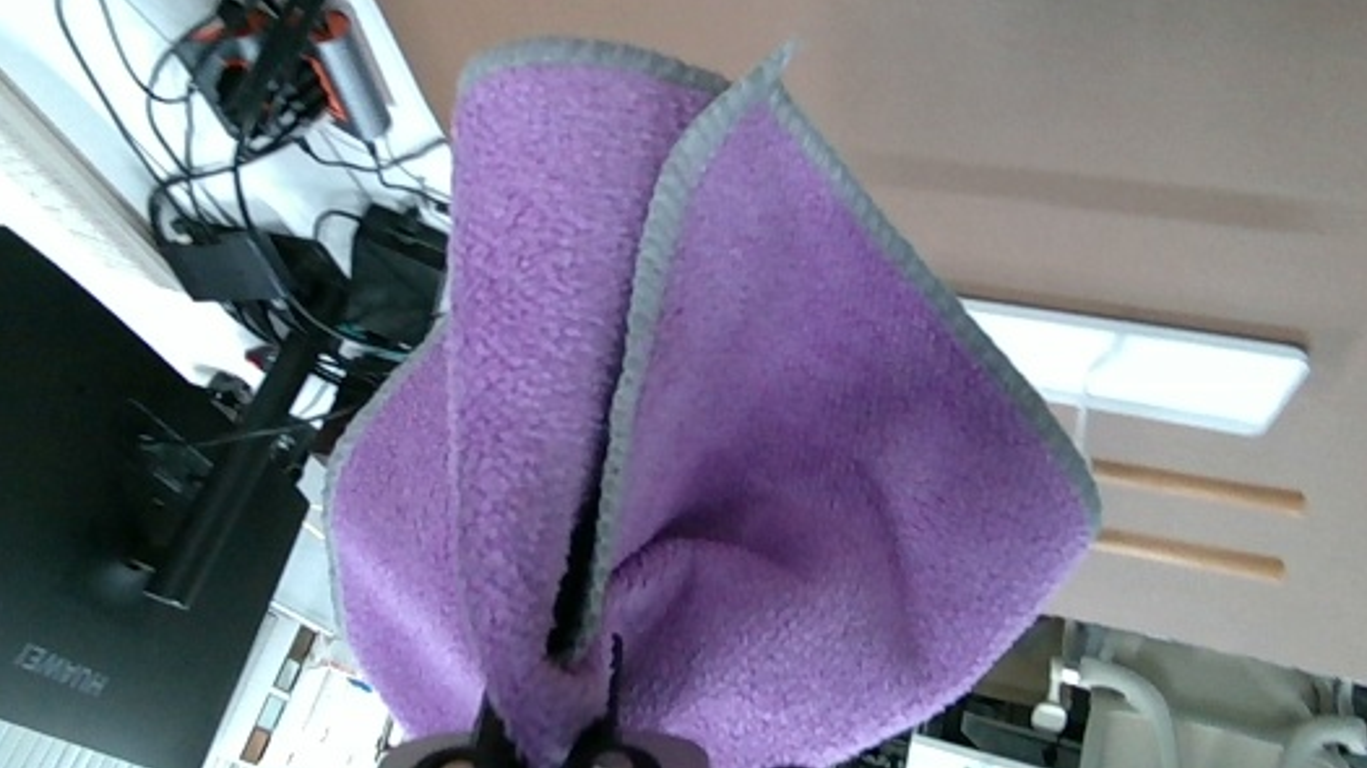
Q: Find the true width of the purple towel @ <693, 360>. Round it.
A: Approximately 0.11 m.
